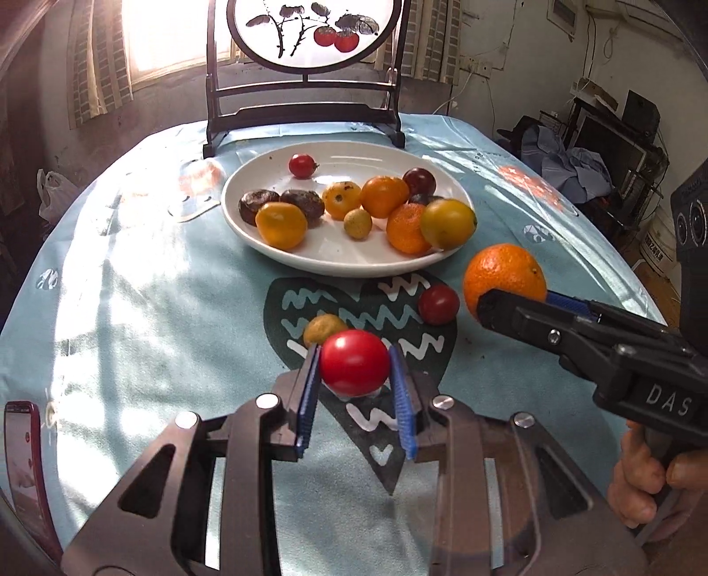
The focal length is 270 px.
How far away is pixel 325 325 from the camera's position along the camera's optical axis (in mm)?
161

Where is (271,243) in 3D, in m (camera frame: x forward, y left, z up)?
(0.207, 0.066, 0.029)

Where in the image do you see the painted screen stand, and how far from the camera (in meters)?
(305, 111), 0.430 meters

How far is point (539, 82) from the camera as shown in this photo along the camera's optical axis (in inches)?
35.40

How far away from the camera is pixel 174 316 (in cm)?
17.3

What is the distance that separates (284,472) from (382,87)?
0.57m

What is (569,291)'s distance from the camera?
22.5 centimetres

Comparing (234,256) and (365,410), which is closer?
(365,410)

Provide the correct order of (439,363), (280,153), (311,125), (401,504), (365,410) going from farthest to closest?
(311,125) > (280,153) > (439,363) > (365,410) > (401,504)

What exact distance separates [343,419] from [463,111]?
1.36 m

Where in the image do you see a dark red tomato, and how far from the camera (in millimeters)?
(438, 305), 183 millimeters

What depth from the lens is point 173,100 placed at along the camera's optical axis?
2.408ft

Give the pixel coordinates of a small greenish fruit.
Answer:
(325, 330)

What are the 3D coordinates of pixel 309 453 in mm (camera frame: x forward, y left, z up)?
(126, 24, -94)

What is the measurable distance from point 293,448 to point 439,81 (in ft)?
3.81

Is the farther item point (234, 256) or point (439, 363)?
point (234, 256)

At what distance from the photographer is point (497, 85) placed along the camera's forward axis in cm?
94.4

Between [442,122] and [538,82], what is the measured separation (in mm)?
1039

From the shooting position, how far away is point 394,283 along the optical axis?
0.21 metres

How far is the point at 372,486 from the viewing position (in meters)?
0.12

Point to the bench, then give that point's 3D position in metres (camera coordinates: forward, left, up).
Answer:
[133,310], at (0.169, 0.182, -0.024)

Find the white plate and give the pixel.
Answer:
(336,262)
